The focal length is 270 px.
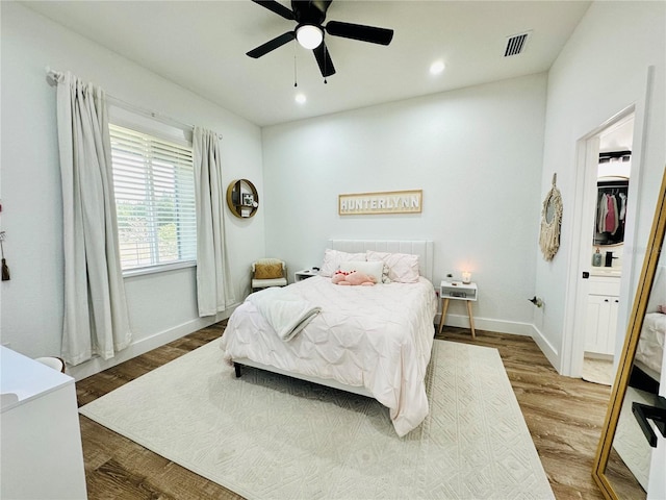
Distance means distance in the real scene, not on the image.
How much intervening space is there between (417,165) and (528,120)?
1.32 m

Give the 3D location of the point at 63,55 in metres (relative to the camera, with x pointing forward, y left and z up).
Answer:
(2.34, 2.35, 1.69)

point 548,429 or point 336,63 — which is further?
point 336,63

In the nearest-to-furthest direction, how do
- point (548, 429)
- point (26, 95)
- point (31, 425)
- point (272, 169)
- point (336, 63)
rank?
point (31, 425) < point (548, 429) < point (26, 95) < point (336, 63) < point (272, 169)

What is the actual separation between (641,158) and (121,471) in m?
3.52

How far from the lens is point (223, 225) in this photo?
3.81 m

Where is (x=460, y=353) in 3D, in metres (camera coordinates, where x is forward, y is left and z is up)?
(2.92, -1.38, -1.12)

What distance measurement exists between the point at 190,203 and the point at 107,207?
1.06 meters

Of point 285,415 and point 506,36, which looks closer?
point 285,415

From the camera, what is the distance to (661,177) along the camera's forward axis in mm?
1409

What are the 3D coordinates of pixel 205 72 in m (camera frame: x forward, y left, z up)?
(3.04, 1.44, 2.01)

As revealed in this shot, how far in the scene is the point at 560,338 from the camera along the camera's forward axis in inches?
98.7

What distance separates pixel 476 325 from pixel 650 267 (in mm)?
2572

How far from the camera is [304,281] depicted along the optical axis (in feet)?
11.2

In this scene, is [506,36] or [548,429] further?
[506,36]

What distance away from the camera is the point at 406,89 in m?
3.43

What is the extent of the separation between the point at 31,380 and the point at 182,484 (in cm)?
93

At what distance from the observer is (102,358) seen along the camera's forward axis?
2613mm

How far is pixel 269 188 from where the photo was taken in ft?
15.5

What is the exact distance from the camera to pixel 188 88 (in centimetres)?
339

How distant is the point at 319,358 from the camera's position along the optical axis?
6.55ft

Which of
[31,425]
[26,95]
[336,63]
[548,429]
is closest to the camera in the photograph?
[31,425]

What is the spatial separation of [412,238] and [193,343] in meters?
3.17
